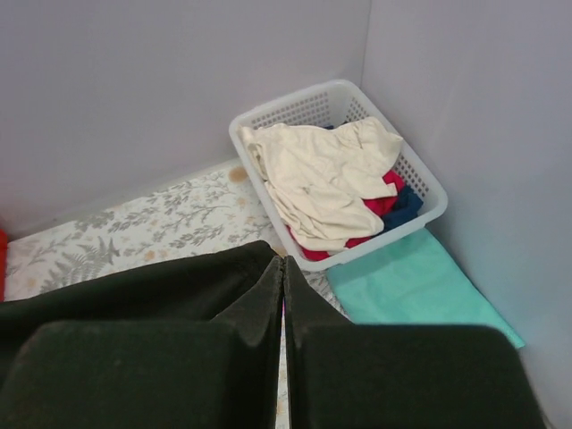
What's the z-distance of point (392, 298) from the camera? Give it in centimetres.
55.7 cm
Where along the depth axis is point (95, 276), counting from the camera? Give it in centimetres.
64.2 cm
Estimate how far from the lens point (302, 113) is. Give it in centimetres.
70.7 cm
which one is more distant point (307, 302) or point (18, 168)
Point (18, 168)
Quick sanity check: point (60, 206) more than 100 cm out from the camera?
No
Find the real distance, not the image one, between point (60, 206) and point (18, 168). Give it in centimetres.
11.8 cm
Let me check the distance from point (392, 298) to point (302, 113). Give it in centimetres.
39.5 cm
